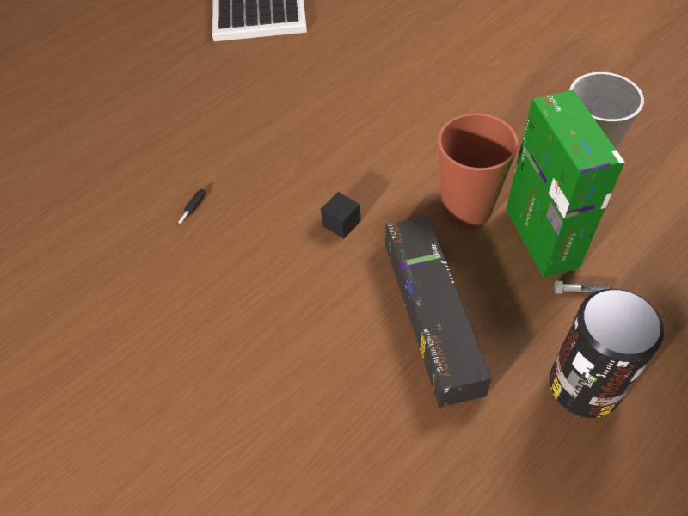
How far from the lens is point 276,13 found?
0.96 m

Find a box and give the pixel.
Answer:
(436,313)

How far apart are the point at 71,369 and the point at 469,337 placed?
388 millimetres

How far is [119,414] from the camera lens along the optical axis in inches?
25.53

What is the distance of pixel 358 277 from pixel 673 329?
1.036ft

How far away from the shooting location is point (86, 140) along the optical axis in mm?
860

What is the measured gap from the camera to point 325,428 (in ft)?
2.07

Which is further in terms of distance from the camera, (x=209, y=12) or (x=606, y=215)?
(x=209, y=12)

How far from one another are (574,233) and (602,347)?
15.7 centimetres

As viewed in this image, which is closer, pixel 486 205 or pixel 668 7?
pixel 486 205

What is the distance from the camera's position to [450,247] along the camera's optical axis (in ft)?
2.44

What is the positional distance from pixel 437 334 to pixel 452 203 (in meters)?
0.16

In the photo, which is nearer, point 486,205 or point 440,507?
point 440,507

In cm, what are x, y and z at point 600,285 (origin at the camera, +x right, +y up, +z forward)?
(25.9, -2.8, 69.6)

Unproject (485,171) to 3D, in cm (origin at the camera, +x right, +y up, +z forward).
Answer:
(13.6, 8.3, 66.3)

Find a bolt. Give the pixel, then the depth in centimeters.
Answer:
(577, 288), 69.5 centimeters

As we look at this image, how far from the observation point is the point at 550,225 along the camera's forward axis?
66.4cm

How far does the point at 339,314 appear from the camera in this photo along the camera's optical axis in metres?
0.70

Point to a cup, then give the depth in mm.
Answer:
[474, 150], 738 mm

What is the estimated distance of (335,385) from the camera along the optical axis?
65.5cm
